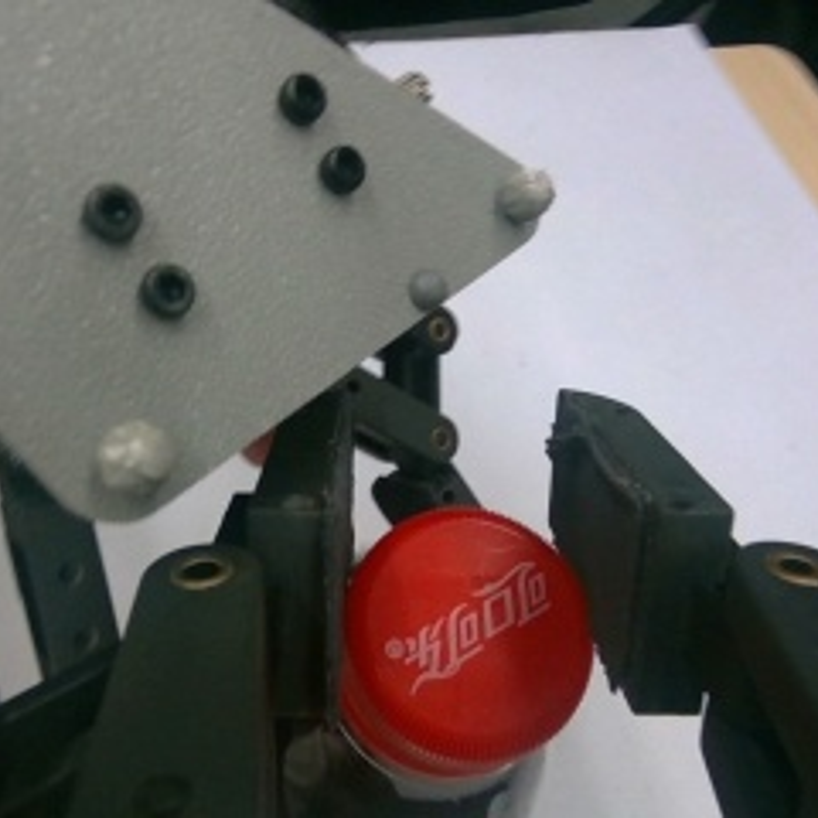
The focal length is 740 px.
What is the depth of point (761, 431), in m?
0.367
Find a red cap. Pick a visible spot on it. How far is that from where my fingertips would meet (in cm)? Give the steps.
Where the fingertips would meet: pixel (445, 451), depth ≈ 11.2 cm
Red cap: pixel (465, 625), depth ≈ 9.3 cm
Ahead = object depth - fingertip depth = 9.3 - 11.2 = -1.9 cm
Right of the fingertips ≈ 0.1 cm
Down from the fingertips ≈ 2.1 cm
Straight-line distance = √(ahead² + right² + down²) = √((-1.9)² + 0.1² + 2.1²) = 2.8 cm
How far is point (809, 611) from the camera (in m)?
0.075
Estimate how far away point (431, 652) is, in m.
0.091
